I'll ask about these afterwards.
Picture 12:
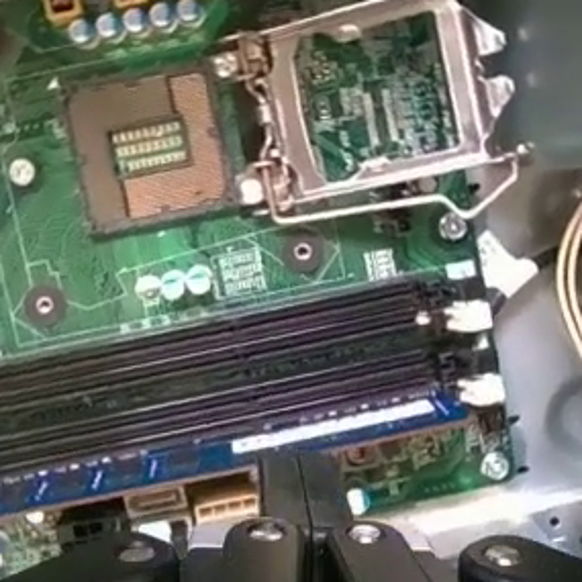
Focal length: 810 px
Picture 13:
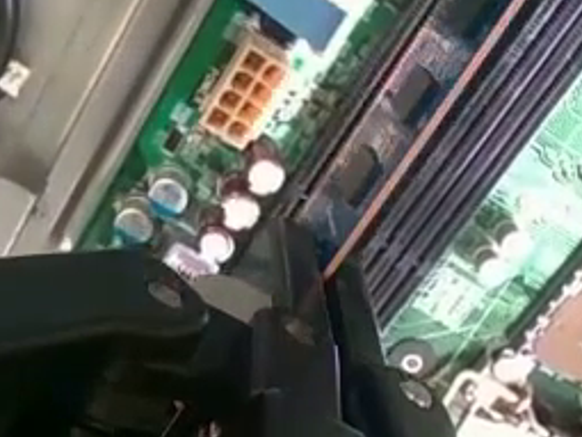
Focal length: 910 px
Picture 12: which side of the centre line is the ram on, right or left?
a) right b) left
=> b
